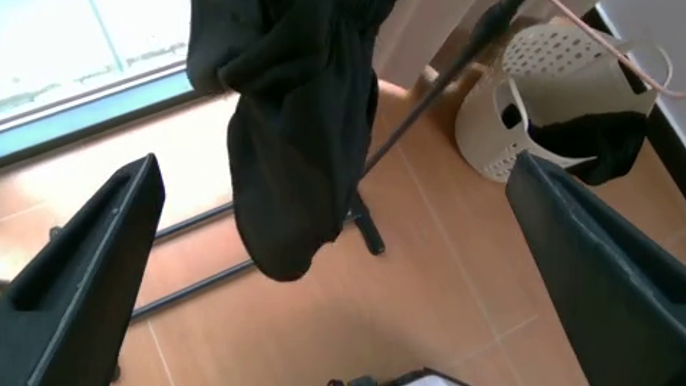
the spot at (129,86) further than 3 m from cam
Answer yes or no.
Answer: No
